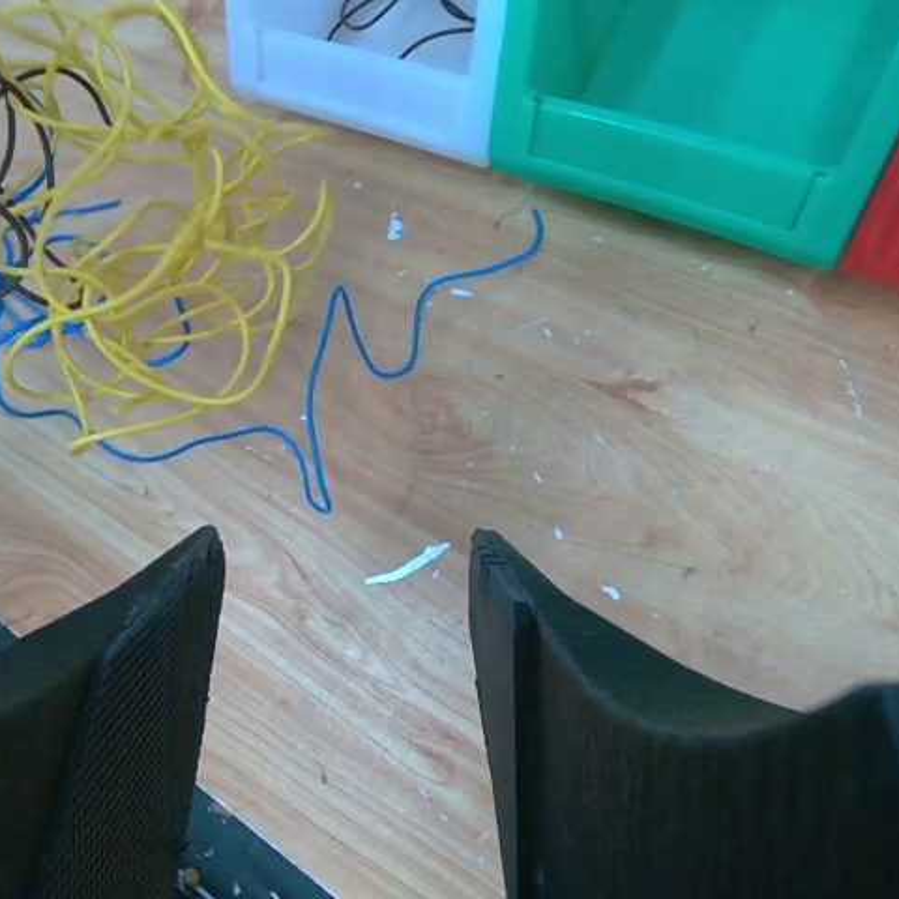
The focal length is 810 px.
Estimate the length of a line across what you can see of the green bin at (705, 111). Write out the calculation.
Real span: about 12.1 cm
Edges: (493, 133), (898, 133)
Apparent span = 898 - 493 = 405 px
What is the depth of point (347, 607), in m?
0.30
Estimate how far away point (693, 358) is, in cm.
28.0
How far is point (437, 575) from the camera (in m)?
0.29
